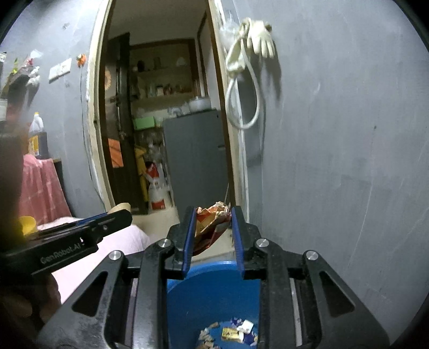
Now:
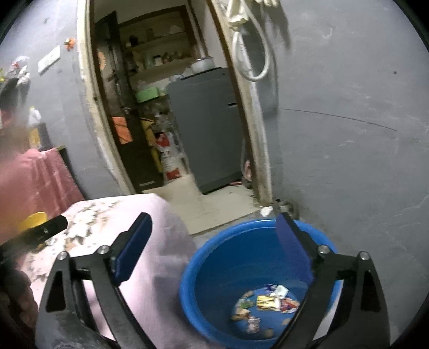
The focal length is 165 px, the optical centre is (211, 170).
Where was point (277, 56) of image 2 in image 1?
[267, 106]
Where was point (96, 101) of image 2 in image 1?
[95, 124]
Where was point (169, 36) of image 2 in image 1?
[174, 68]
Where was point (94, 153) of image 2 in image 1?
[86, 173]
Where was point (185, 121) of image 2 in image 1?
[175, 158]
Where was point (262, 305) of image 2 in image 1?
[227, 336]
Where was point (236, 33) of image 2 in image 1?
[232, 80]
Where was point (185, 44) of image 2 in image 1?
[187, 79]
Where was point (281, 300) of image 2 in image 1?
[245, 333]
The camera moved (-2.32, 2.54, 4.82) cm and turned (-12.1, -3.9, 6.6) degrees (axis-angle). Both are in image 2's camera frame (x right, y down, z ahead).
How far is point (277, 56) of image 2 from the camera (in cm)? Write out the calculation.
Same point in image 1: (267, 106)
Lens distortion: too large to triangulate
Estimated depth: about 53.8 cm
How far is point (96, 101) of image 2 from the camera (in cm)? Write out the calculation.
Same point in image 1: (95, 124)
Lens distortion: too large to triangulate
Estimated depth: about 57.1 cm
